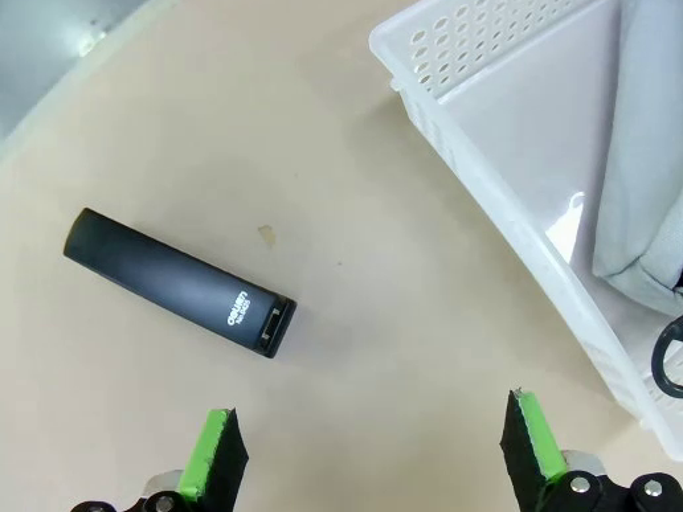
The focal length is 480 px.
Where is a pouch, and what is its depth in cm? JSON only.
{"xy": [665, 144], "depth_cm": 19.0}
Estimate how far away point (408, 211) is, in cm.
25.3
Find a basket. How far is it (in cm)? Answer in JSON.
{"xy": [506, 131], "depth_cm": 24.9}
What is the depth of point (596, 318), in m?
0.17
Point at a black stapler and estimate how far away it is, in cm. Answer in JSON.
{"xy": [178, 283], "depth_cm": 21.9}
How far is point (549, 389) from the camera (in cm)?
22.9
